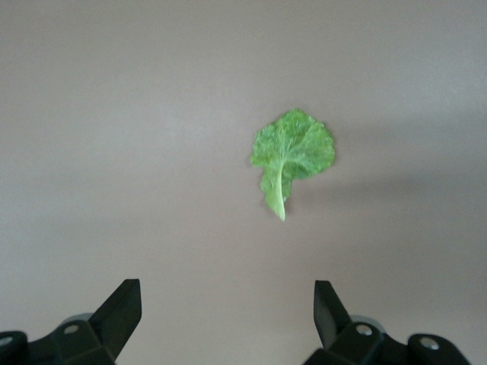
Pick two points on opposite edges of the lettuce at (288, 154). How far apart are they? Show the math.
Actual size ≈ 13.8 cm
Edge pixels: (261, 187), (317, 121)
Size in the image = √((317 − 261)² + (187 − 121)²) = 87 px
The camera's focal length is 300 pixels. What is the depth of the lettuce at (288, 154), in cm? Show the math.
Distance = focal length × actual size / size in the image = 300 × 13.8 / 87 = 47.6 cm
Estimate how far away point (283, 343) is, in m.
0.549
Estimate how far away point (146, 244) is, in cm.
54.6
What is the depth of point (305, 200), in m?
0.494
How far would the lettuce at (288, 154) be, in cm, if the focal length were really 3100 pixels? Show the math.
Distance = focal length × actual size / size in the image = 3100 × 13.8 / 87 = 491.7 cm
